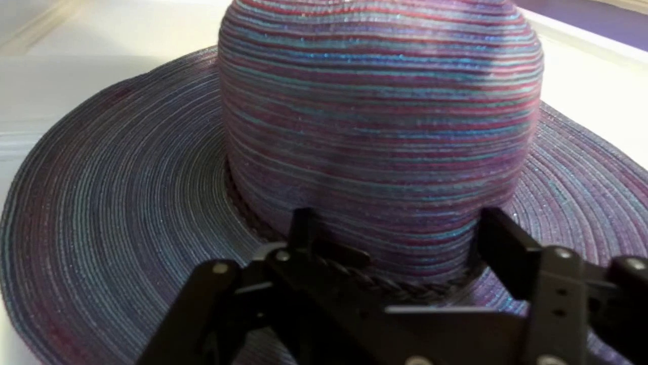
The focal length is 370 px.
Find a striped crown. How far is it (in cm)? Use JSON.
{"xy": [381, 89], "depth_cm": 12.7}
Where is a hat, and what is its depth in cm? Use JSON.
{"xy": [356, 112], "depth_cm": 13.1}
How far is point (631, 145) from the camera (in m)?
0.363
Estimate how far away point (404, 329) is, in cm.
7.8
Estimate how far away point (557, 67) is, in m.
0.528
